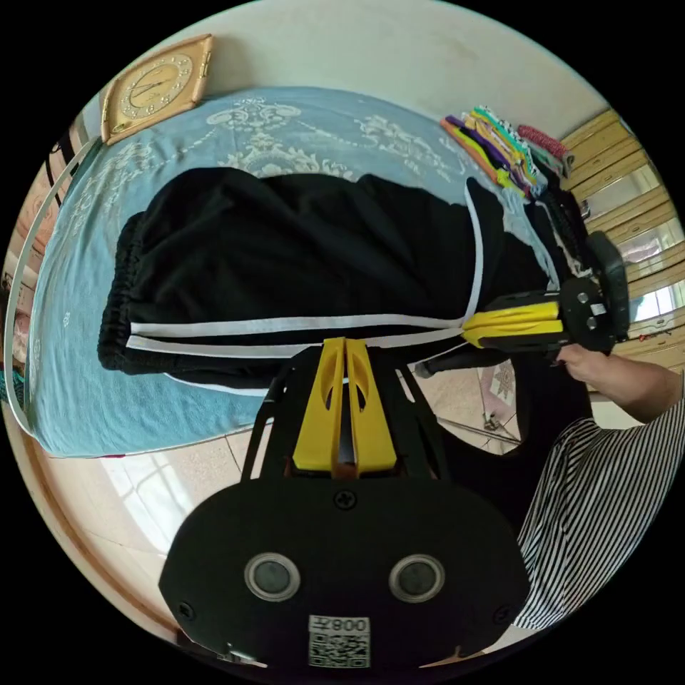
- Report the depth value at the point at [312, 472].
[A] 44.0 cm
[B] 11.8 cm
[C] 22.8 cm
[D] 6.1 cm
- D
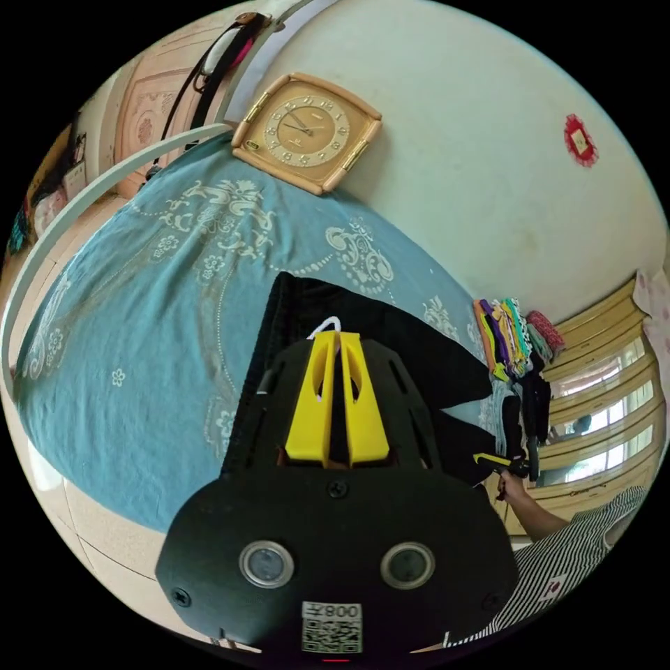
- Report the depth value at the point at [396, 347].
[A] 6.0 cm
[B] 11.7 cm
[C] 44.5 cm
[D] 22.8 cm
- C
